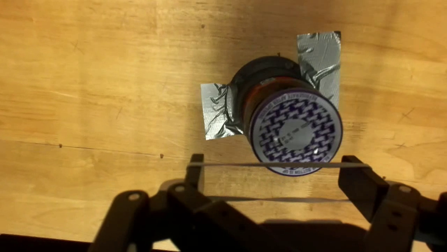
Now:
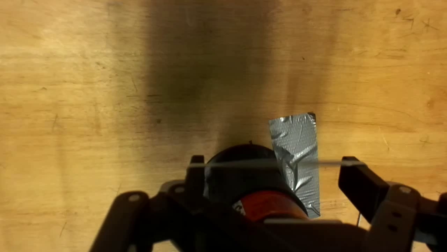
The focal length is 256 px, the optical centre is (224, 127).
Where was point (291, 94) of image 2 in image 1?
[320, 11]
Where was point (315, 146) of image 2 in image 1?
[338, 65]
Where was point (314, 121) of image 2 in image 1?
[339, 41]
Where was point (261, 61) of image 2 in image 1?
out of view
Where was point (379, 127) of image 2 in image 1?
[404, 53]
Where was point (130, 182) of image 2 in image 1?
[174, 78]
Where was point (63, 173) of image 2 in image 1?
[125, 63]
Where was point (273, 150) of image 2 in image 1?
[298, 64]
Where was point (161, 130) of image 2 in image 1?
[203, 34]
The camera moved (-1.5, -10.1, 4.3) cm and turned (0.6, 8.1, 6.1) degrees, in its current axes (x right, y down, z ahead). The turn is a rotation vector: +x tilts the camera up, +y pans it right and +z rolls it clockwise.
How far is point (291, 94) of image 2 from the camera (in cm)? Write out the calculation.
In image 1: (320, 11)
Lens distortion: small
Without the rotation = (320, 11) rotated by (-0.6, -8.1, -6.1) degrees = (268, 11)
Parallax in y = 11 - 94 = -83 px
Pixels from centre = 11 - 127 = -116 px
Depth = (focal length · move down - pixels from centre · move ahead) / parallax = (256 · (-10.1) - (-116) · 4.3) / (-83) = (-2585.6 - (-498.8)) / (-83) = -2086.8 / (-83) = 25.1 cm
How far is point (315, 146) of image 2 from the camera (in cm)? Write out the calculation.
In image 1: (338, 65)
Lens distortion: small
Without the rotation = (338, 65) rotated by (-0.6, -8.1, -6.1) degrees = (290, 61)
Parallax in y = 61 - 146 = -85 px
Pixels from centre = 61 - 127 = -66 px
Depth = (focal length · move down - pixels from centre · move ahead) / parallax = (256 · (-10.1) - (-66) · 4.3) / (-85) = (-2585.6 - (-283.8)) / (-85) = -2301.8 / (-85) = 27.1 cm
